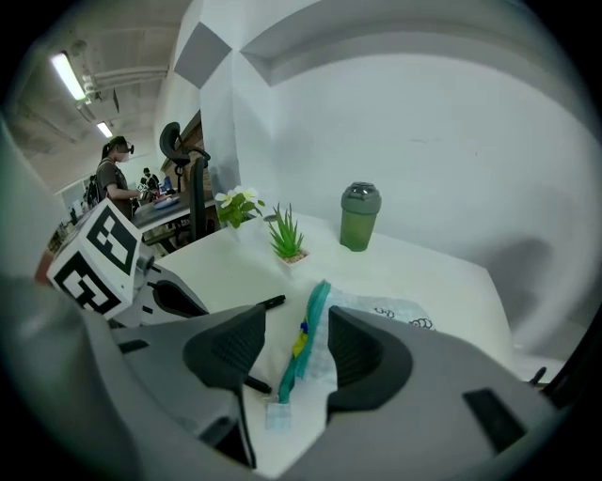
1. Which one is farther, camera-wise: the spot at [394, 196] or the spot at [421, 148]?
The spot at [394, 196]
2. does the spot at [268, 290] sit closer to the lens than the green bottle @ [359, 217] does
Yes
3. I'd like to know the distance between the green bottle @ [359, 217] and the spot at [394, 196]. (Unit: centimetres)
Roughly 24 centimeters
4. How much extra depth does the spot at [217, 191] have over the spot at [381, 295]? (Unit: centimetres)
Roughly 55 centimeters
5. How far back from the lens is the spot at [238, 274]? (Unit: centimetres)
Roughly 27 centimeters
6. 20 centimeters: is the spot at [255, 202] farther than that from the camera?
Yes
